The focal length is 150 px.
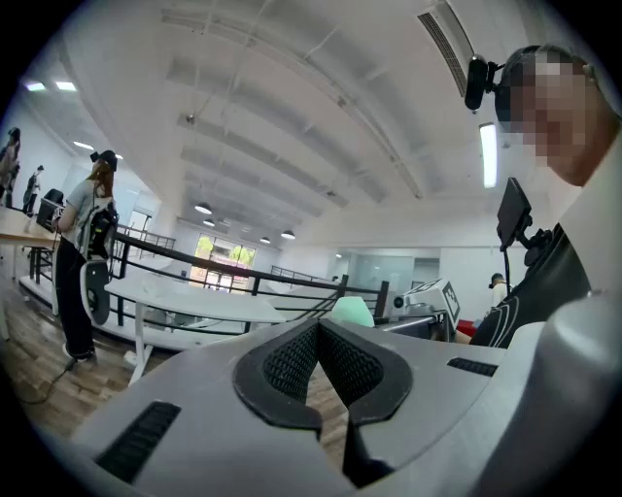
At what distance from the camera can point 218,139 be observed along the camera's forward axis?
112.90 inches

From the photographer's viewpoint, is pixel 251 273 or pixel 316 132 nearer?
pixel 251 273

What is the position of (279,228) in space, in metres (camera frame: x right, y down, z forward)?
(-1.809, -0.977, 7.431)

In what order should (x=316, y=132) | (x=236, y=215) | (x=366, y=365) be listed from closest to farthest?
(x=366, y=365) → (x=316, y=132) → (x=236, y=215)

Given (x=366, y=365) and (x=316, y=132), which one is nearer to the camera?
(x=366, y=365)

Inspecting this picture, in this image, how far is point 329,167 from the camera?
355.6 centimetres

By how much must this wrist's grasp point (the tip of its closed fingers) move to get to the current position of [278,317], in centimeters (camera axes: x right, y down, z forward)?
(-31.4, 54.7, 105.0)

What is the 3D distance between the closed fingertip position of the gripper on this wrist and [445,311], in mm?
186

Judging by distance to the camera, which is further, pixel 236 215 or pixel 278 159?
pixel 236 215

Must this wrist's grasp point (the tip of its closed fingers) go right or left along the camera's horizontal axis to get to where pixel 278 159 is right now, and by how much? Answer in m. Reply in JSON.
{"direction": "left", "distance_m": 1.029}

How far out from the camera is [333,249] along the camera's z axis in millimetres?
5800

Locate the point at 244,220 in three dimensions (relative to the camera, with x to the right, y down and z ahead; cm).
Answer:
(-338.9, -129.3, 666.6)

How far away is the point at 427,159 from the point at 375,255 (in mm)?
4160

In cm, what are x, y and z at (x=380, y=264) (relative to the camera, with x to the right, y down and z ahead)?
(262.6, 68.2, 555.1)

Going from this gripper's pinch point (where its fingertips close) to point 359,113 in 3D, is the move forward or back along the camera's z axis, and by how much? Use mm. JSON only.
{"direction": "forward", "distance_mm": 1580}

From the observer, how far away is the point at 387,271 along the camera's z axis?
5.289 meters

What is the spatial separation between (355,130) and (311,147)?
38.08 inches

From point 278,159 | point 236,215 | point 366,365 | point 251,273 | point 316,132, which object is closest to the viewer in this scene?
point 366,365

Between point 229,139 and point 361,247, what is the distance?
190.47 inches

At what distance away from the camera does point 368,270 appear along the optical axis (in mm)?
5853

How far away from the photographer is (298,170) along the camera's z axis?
4085 millimetres

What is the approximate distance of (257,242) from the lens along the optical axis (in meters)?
7.299

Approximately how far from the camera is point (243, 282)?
7.604 m

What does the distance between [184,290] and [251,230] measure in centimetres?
658.5

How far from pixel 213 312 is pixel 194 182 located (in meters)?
6.080

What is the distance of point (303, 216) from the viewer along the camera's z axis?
6.742m

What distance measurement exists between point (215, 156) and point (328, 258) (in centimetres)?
525.9
